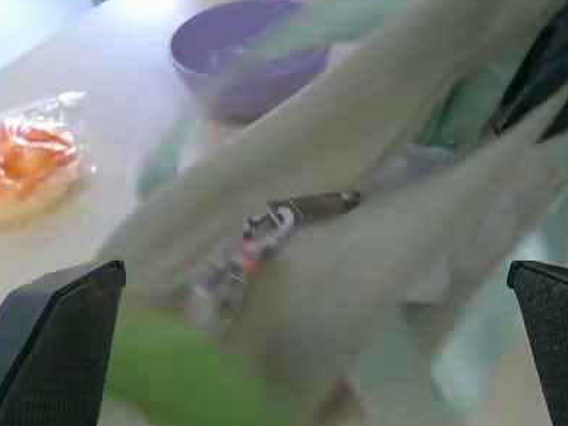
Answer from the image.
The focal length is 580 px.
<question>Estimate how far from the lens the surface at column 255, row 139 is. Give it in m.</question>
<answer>0.186 m</answer>
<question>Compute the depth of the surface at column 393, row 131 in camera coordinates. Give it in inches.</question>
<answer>7.6 in</answer>
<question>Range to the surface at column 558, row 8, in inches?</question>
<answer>7.9 in</answer>
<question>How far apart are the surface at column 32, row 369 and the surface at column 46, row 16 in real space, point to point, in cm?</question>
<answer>101.8 cm</answer>
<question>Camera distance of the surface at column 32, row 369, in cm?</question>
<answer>6.6 cm</answer>
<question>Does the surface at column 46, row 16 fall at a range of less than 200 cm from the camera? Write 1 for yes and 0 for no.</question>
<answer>1</answer>
